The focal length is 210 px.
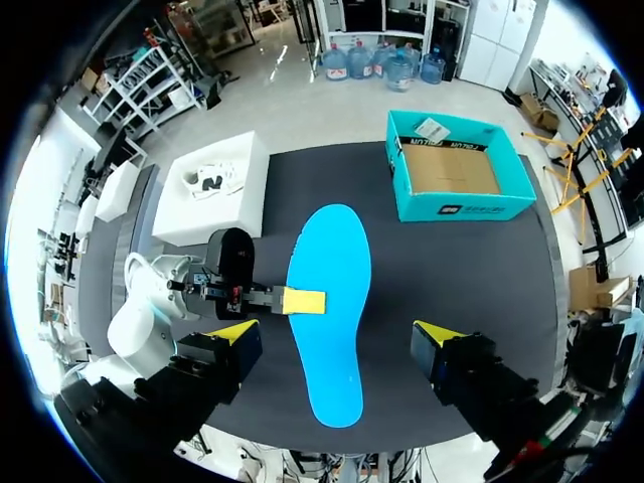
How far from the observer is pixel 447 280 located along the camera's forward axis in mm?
506

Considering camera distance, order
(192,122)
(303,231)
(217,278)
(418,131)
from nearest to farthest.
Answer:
(217,278) → (303,231) → (418,131) → (192,122)

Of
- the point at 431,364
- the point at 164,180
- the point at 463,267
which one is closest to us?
the point at 431,364

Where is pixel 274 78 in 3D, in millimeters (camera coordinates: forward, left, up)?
(2083, 849, 2274)

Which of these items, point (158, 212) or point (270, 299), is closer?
point (270, 299)

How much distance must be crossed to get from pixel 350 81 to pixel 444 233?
231.2 centimetres

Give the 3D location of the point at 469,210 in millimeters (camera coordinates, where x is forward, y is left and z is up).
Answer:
(475, -349, 97)

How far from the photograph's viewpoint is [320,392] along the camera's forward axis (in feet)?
0.621

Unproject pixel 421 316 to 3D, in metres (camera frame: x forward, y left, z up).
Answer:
(0.491, -0.214, -0.176)

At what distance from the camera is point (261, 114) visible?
1.867 meters

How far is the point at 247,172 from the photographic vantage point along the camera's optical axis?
496 millimetres

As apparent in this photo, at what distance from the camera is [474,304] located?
47.8cm

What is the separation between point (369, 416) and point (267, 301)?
487mm

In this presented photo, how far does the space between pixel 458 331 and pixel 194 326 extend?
799mm

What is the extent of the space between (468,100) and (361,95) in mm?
1306

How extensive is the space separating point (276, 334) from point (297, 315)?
374mm

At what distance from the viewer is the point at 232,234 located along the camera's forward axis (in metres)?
0.232

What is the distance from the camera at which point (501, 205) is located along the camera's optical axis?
0.435 meters

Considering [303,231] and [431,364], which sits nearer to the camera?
[431,364]

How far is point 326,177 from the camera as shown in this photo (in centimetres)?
62.5

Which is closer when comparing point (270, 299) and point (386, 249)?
point (270, 299)

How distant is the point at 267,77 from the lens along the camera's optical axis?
2123 millimetres

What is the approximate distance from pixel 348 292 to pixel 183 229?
54.1 cm
